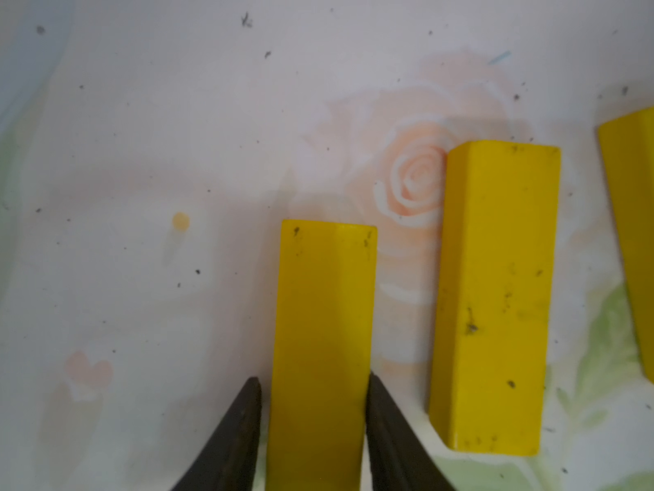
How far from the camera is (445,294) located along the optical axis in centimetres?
9.3

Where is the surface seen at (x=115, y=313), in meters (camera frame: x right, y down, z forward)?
(-0.074, 0.022, 0.094)

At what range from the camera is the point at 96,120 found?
0.09m

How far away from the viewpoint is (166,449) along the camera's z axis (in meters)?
0.10

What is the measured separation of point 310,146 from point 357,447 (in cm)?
9.1

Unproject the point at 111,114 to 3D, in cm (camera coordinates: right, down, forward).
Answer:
(-7.4, -4.2, 9.0)

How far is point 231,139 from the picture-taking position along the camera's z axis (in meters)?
0.09

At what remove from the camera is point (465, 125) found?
97 mm

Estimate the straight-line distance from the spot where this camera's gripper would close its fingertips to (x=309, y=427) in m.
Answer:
0.01

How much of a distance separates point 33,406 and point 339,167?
0.439 ft

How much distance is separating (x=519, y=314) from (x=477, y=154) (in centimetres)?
4.7

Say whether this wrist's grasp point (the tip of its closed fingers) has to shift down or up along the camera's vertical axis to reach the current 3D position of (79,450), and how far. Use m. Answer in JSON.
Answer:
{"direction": "down", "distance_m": 0.020}

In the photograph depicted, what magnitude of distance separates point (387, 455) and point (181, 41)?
0.13 m

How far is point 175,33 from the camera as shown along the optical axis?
8.9 centimetres

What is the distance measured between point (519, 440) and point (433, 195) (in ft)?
0.25

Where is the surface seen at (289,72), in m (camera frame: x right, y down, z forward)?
(-0.013, -0.056, 0.093)

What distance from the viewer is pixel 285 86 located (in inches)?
3.65

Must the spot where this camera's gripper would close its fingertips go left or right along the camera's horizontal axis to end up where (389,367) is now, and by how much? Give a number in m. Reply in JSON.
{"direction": "right", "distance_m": 0.026}

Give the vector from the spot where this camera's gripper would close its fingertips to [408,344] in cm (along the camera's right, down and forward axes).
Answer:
(3.3, -1.5, 0.4)

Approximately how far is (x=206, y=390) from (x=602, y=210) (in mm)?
151

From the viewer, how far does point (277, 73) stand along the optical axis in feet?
0.30

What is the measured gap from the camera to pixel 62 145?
91mm
